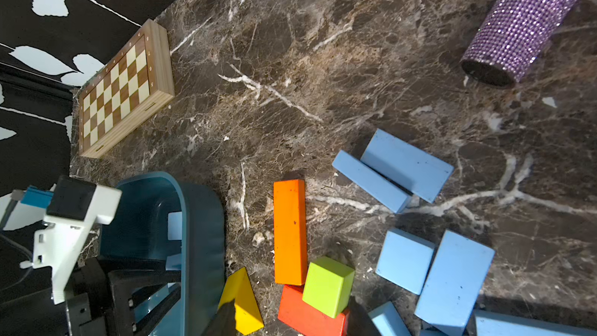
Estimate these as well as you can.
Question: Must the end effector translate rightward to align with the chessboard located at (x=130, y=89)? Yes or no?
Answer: no

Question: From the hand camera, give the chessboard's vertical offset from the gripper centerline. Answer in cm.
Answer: 0.9 cm up

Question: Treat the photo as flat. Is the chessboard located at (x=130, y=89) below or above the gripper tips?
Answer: above

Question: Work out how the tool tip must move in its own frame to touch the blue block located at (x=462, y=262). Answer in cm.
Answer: 11.4 cm right, 4.2 cm down, 6.2 cm forward

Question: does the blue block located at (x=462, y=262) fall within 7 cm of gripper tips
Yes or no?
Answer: no

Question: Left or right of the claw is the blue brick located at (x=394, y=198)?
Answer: right

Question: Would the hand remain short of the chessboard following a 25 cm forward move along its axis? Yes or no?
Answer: yes

